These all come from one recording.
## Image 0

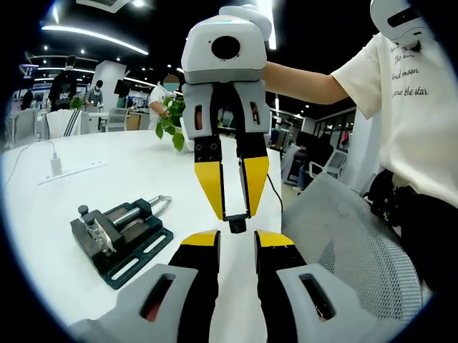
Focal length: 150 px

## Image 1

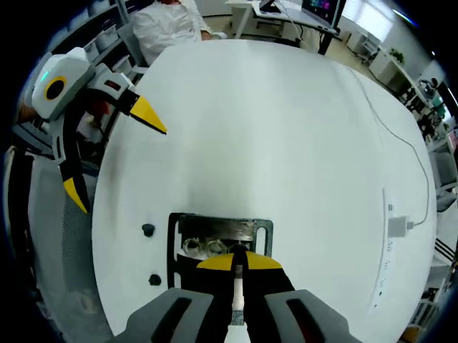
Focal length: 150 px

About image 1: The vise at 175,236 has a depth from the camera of 18.1 centimeters.
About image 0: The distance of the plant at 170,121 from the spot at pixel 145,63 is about 536.4 centimeters.
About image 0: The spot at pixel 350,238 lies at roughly 16.9 centimeters from the camera.
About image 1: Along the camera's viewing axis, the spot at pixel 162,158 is 21.0 centimeters out.
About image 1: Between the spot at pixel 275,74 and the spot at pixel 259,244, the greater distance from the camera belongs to the spot at pixel 275,74.
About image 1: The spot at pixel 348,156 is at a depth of 21.6 centimeters.
